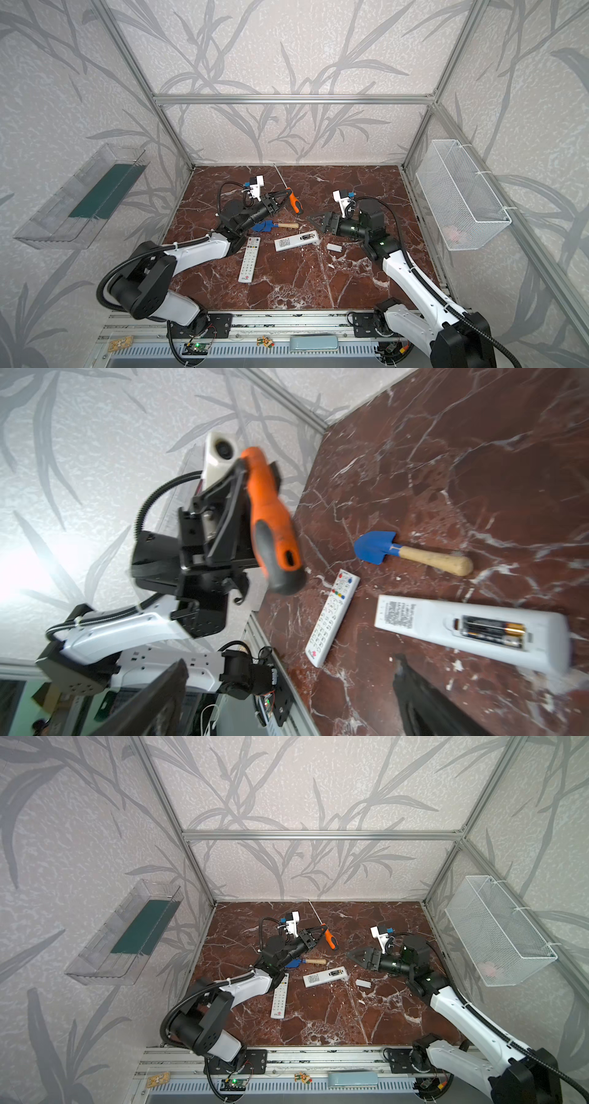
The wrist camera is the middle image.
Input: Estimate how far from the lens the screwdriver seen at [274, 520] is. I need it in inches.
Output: around 5.1 inches
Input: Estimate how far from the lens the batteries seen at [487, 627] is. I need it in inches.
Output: around 8.4 inches
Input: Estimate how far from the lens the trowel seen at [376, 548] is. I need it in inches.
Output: around 14.8 inches
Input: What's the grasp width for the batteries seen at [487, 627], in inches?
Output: around 0.8 inches
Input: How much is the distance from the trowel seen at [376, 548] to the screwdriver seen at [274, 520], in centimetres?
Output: around 29.9 centimetres
